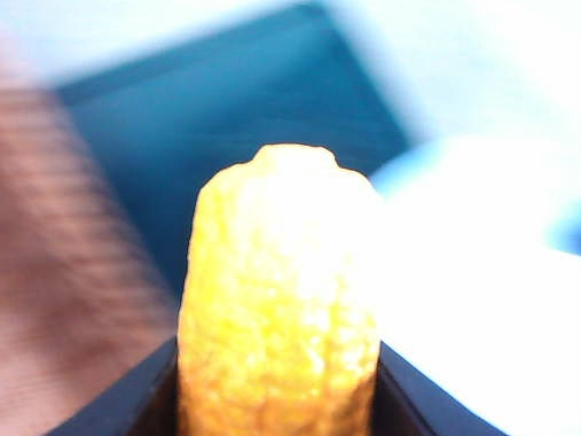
<question>Say the depth of the corn at x=277, y=327. Reply in plain English.</question>
<answer>The image puts the corn at x=277, y=327 at a depth of 0.084 m.</answer>
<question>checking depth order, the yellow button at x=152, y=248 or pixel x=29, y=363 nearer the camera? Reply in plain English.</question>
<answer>I can't tell, because I don't see any yellow button.</answer>
